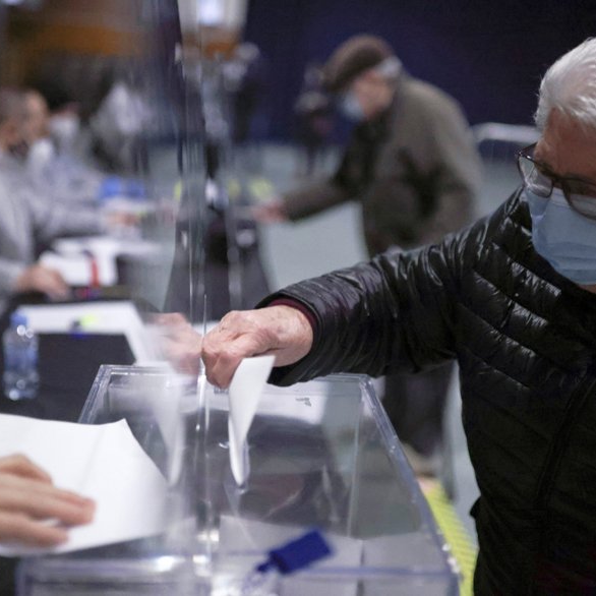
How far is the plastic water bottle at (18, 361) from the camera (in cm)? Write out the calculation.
Edge pixels: (19, 312), (20, 400)
Actual size ≈ 19.1 cm
Size in pixels = √((20 - 19)² + (400 - 312)²) = 88 px
Focal length ≈ 810 px
Depth = focal length · actual size / size in pixels = 810 · 19.1 / 88 = 175.8 cm
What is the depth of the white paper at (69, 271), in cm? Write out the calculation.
Edge pixels: (39, 262), (96, 267)
Actual size ≈ 19.2 cm
Size in pixels = √((96 - 39)² + (267 - 262)²) = 57 px
Depth = focal length · actual size / size in pixels = 810 · 19.2 / 57 = 272.8 cm
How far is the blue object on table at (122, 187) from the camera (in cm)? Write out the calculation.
Edge pixels: (99, 187), (145, 187)
Actual size ≈ 22.3 cm
Size in pixels = 145 - 99 = 46 px
Depth = focal length · actual size / size in pixels = 810 · 22.3 / 46 = 392.7 cm
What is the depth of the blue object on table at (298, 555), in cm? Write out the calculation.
Edge pixels: (256, 571), (326, 539)
Actual size ≈ 6.1 cm
Size in pixels = √((326 - 256)² + (571 - 539)²) = 77 px
Depth = focal length · actual size / size in pixels = 810 · 6.1 / 77 = 64.2 cm
